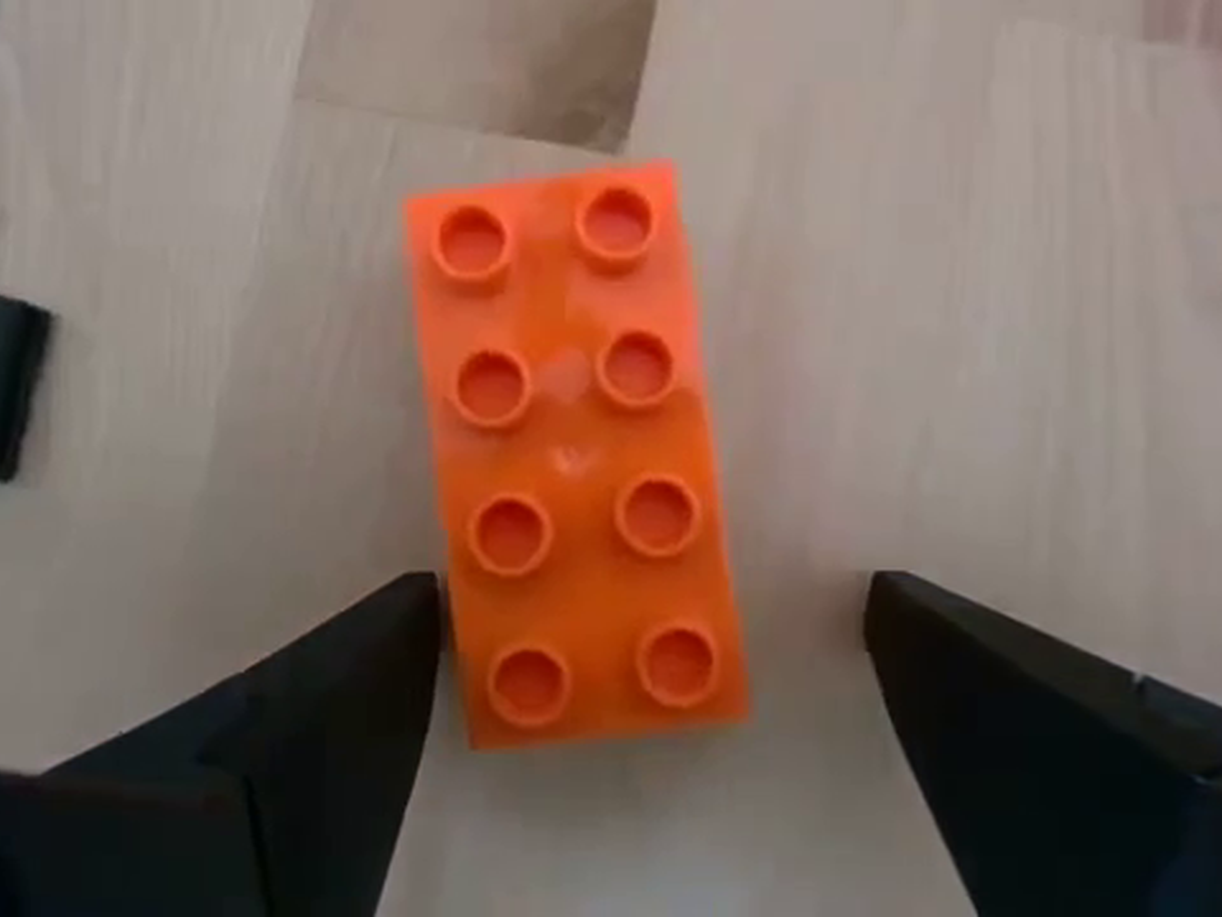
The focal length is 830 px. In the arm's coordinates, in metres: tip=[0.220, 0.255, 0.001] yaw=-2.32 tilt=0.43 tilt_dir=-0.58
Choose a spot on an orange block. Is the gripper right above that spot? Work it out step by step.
Orange block: at (596, 622)
Spot straight below the gripper: (654, 604)
Gap right in the image ≈ -0.007 m
Gap up in the image ≈ -0.001 m
Image right, in the arm's axes = (cos(yaw), sin(yaw)) = (cos(-2.32), sin(-2.32)) = (-0.681, -0.732)
Image up, in the arm's axes = (-sin(yaw), cos(yaw)) = (0.732, -0.681)
Move = gap right · image right + gap up · image up = -0.007 · (-0.681, -0.732) + (-0.001) · (0.732, -0.681) = (0.004, 0.006) m
New position = tip + move = (0.220, 0.255) + (0.004, 0.006) = (0.224, 0.261) m
Length of the move = √(0.004² + 0.006²) = 0.007 m
Lined up (within 0.02 m)? 0.007 < 0.02, so yes
